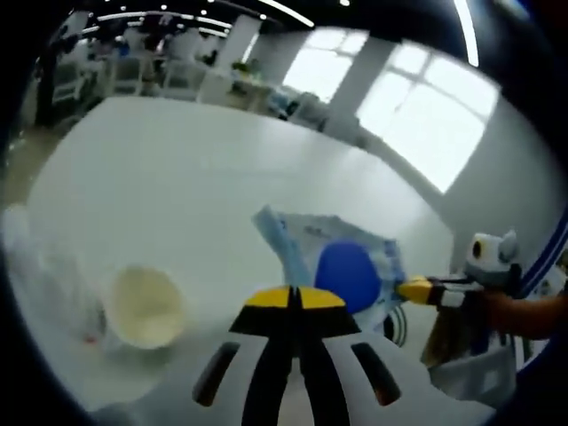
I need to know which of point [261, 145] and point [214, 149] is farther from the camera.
point [261, 145]
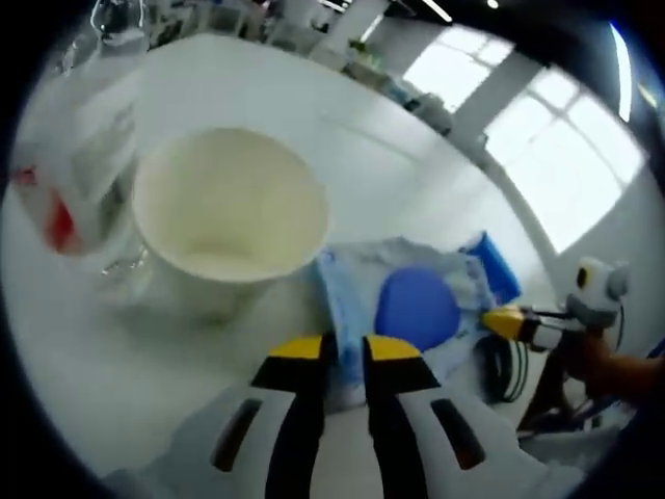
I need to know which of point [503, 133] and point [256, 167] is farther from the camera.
point [503, 133]
